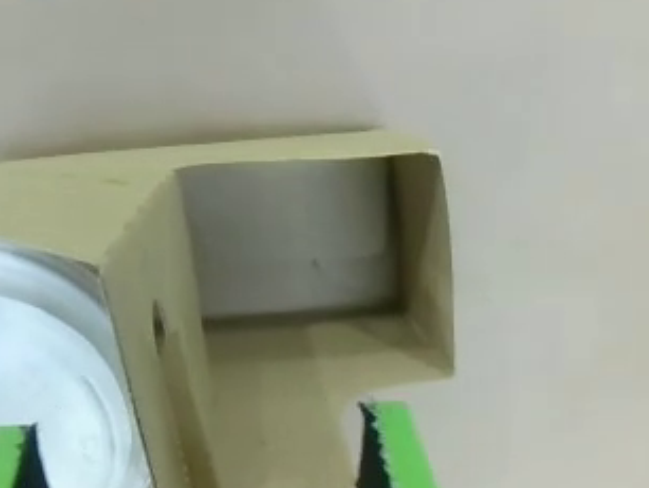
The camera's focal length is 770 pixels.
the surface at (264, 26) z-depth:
33.0cm
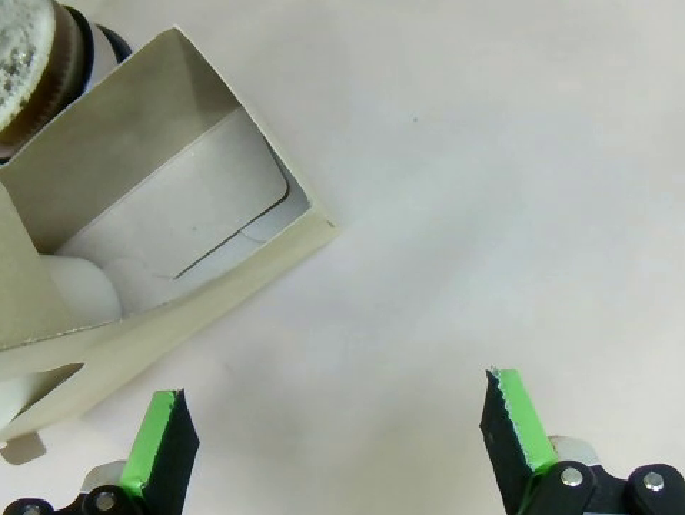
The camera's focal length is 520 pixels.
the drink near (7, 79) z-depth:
17.8cm
